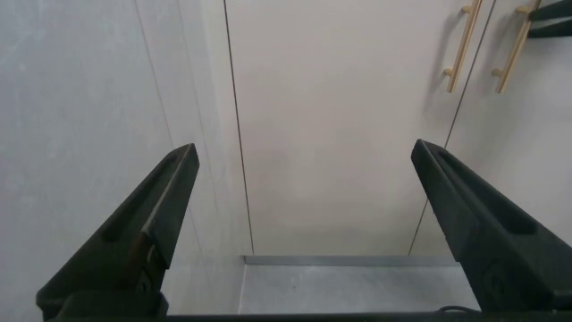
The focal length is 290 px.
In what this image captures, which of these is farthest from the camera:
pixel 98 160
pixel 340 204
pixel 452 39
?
pixel 340 204

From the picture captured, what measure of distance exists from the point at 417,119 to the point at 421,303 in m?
0.503

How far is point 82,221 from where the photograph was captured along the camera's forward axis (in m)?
0.236

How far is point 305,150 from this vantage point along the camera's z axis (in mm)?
617

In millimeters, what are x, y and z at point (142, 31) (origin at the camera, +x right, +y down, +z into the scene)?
(-151, -141, 306)

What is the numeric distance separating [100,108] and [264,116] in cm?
33.9

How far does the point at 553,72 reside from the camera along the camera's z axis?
531 mm

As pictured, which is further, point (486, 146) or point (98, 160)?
point (486, 146)

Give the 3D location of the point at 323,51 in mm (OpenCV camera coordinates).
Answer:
(67, -195, 501)

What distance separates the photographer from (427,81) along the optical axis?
21.34 inches

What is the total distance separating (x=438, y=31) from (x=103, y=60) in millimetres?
500

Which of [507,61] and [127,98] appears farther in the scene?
[507,61]

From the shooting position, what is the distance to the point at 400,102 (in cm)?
56.4

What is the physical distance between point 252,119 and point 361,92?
214mm

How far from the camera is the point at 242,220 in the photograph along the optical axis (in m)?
0.726

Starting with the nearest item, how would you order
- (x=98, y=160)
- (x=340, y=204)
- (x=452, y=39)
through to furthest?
(x=98, y=160), (x=452, y=39), (x=340, y=204)

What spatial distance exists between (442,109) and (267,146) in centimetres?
35.7

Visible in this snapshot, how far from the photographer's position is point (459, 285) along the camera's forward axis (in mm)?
815

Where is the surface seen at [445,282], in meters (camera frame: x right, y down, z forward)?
(0.456, 0.335, 0.823)

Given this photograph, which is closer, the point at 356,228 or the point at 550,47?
the point at 550,47

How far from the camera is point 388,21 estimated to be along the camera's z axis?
47.8 cm

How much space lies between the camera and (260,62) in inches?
19.92

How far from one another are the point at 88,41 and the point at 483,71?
604 millimetres
